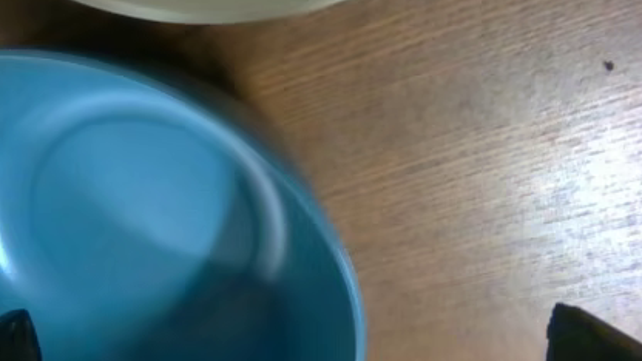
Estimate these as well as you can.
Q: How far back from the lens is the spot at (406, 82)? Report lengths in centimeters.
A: Looks like 17.9cm.
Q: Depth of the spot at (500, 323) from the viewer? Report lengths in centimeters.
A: Estimated at 22.6cm.
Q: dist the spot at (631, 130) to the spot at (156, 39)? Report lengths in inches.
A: Roughly 6.8in.
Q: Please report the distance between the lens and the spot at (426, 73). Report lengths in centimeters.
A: About 17.7cm.
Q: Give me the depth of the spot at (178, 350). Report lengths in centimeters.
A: Somewhere near 21.8cm.
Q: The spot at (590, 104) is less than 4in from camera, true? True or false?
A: False
